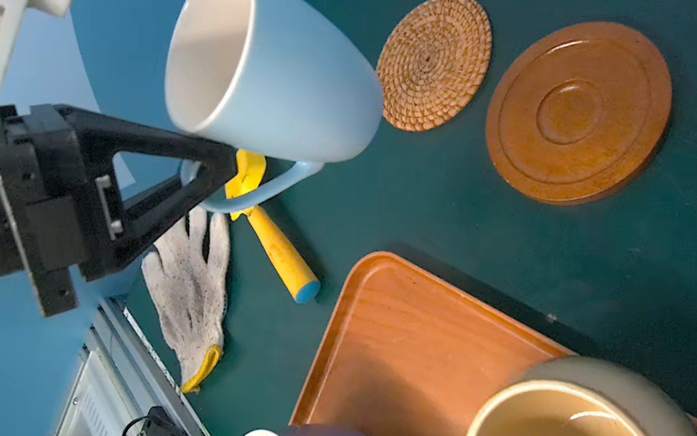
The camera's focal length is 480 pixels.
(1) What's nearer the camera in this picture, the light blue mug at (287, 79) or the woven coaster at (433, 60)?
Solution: The light blue mug
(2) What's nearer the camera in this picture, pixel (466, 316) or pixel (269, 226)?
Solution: Pixel (466, 316)
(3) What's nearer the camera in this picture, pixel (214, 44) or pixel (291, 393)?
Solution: Pixel (214, 44)
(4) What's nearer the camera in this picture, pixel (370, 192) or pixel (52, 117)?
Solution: Pixel (52, 117)
